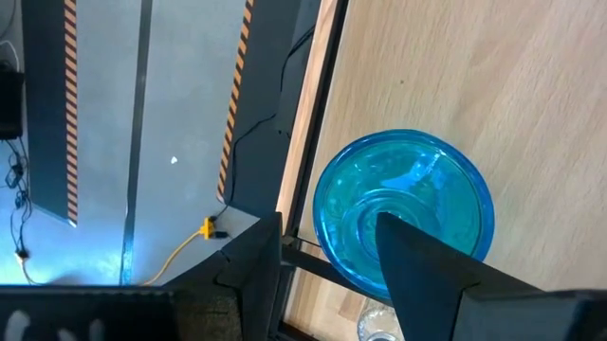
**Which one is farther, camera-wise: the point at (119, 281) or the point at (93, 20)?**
The point at (119, 281).

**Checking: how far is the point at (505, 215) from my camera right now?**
0.17 meters.

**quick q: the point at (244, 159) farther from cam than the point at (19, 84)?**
No.

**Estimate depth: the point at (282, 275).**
0.40 meters.

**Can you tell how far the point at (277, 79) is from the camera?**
1.25 meters.

